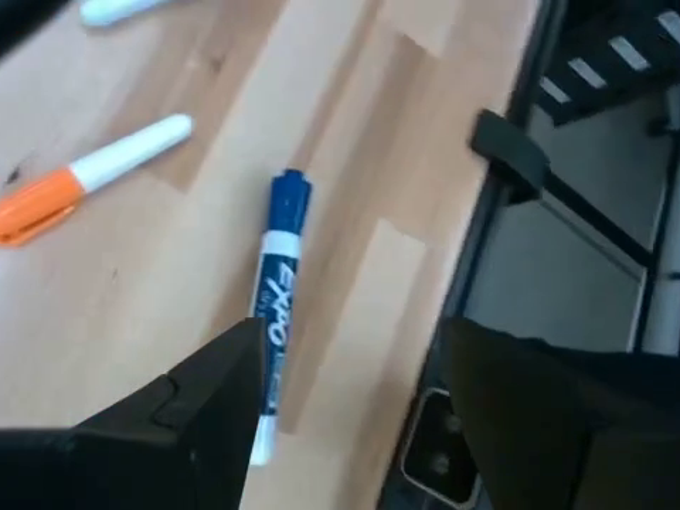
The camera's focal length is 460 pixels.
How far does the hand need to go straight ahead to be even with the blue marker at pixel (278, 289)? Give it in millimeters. 76 mm.
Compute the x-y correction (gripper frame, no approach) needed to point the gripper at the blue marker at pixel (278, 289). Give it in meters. 0.026 m left / 0.020 m down.
